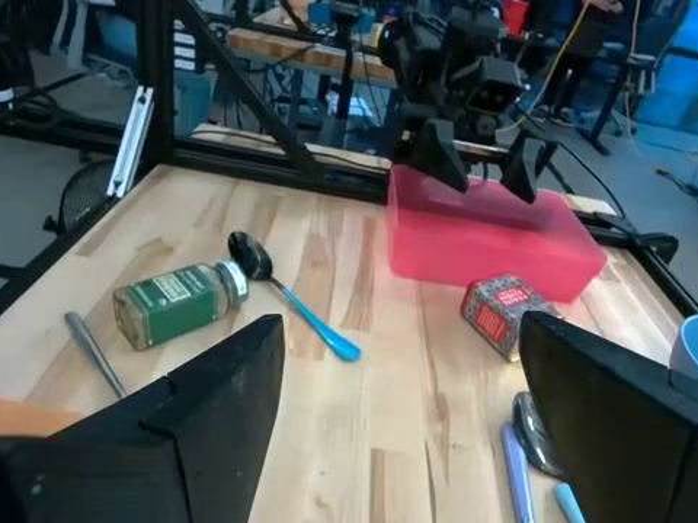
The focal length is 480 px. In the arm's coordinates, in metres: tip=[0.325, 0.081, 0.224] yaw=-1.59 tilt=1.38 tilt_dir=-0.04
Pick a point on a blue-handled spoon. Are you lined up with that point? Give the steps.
Blue-handled spoon: pixel (249, 254)
Going straight down, the gripper lands: below the picture
Error right in the picture ≈ -0.110 m
Error up in the picture ≈ 0.338 m
Picture right, in the arm's axes = (cos(yaw), sin(yaw)) = (cos(-1.59), sin(-1.59)) = (-0.019, -1.000)
Picture up, in the arm's axes = (-sin(yaw), cos(yaw)) = (1.000, -0.019)
Move = error right · picture right + error up · picture up = -0.110 · (-0.019, -1.000) + 0.338 · (1.000, -0.019) = (0.340, 0.104) m
New position = tip + move = (0.325, 0.081) + (0.340, 0.104) = (0.665, 0.185) m
Distance to move = √(0.340² + 0.104²) = 0.356 m
Lined up (within 0.02 m)? 0.356 ≥ 0.02, so no
